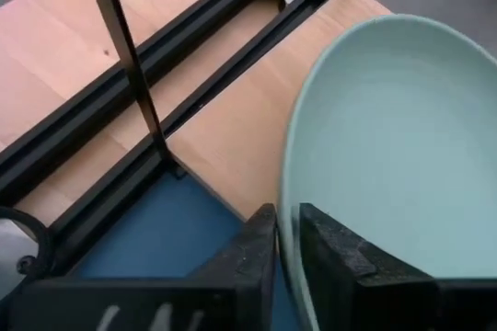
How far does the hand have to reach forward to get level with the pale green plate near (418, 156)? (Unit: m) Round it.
Still 0.07 m.

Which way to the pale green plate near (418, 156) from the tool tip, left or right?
I'm going with right.

